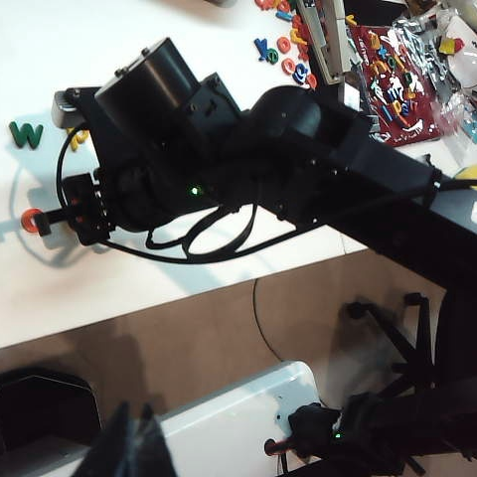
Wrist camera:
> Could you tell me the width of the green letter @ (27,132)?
0.028 m
